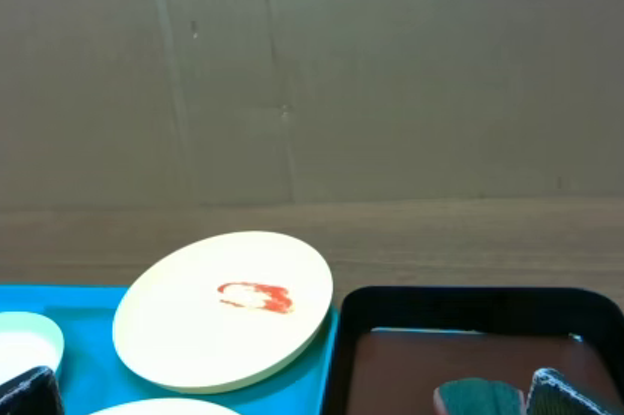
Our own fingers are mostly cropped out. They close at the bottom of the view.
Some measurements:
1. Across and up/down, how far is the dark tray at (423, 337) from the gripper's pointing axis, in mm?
You'd move 101 mm to the right and 170 mm down.
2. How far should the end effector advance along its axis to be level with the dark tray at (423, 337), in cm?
The dark tray at (423, 337): 23.1 cm.
